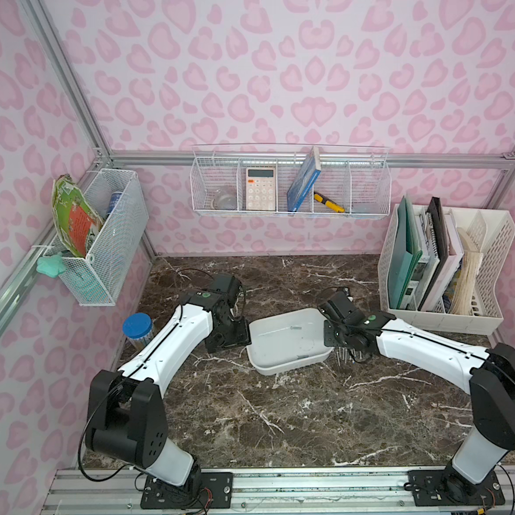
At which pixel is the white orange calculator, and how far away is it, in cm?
(260, 183), 96.6 cm
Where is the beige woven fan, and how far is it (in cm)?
(472, 259), 91.5 cm
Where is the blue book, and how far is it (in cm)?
(310, 172), 88.4 cm
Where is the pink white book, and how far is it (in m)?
(454, 255), 0.804 m
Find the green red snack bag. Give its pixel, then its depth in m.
(77, 222), 0.771 m
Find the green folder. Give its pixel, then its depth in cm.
(406, 254), 80.5 cm
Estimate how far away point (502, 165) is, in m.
0.969
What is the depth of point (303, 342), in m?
0.999
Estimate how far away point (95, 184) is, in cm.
87.0
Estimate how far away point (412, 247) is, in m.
0.812
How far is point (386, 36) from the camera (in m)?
0.768
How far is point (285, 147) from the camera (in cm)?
96.4
